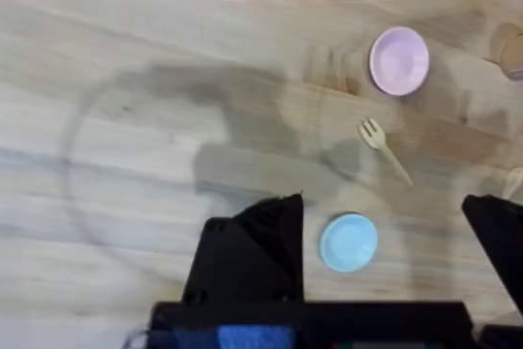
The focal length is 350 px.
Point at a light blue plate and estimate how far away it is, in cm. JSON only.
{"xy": [349, 240], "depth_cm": 46.2}
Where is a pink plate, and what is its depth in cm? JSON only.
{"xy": [398, 54], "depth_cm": 42.9}
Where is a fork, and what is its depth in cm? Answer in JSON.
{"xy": [370, 130], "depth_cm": 44.1}
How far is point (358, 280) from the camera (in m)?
0.484
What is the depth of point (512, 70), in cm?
46.6
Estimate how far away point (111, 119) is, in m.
0.363
